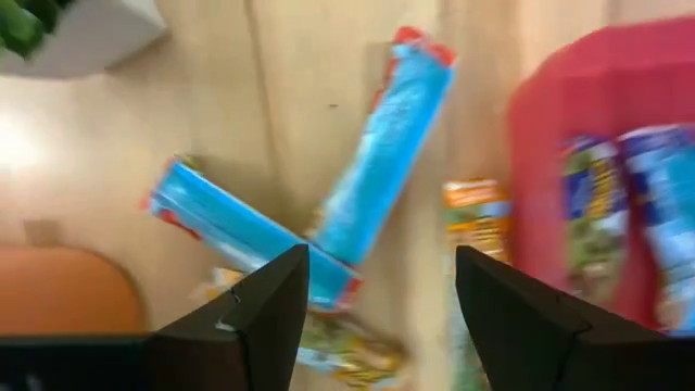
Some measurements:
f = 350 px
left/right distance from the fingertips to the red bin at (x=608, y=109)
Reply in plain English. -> Measured sideways from the fingers, the position of the red bin at (x=608, y=109) is 12.8 centimetres to the right.
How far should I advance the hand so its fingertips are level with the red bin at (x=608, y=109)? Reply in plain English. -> The gripper's remaining advance to be level with the red bin at (x=608, y=109) is 9.7 centimetres.
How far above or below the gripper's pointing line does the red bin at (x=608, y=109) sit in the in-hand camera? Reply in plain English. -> In the wrist view, the vertical jog that puts the tool tip in line with the red bin at (x=608, y=109) is 3.7 centimetres up.
